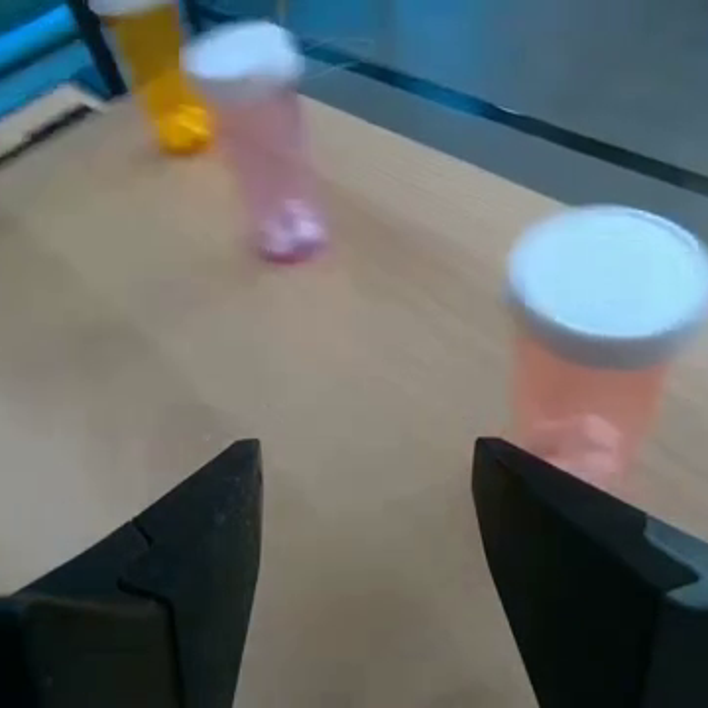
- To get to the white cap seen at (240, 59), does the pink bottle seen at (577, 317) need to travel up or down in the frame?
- up
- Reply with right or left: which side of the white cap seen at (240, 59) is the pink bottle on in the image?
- right
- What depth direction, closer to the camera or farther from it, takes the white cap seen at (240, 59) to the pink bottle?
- closer
